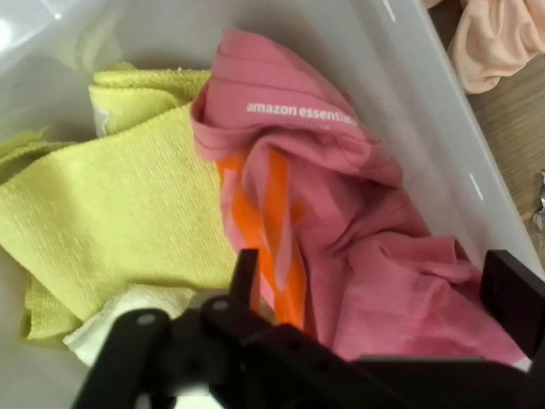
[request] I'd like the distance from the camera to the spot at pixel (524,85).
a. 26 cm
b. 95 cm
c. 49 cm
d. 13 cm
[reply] c. 49 cm
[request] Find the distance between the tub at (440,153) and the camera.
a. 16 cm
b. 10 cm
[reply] a. 16 cm
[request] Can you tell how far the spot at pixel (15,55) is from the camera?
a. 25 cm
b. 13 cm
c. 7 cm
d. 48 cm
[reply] b. 13 cm
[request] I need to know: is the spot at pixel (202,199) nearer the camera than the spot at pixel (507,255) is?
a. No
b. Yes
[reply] a. No
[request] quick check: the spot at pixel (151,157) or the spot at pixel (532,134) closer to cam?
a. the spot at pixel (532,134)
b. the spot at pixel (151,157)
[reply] b. the spot at pixel (151,157)
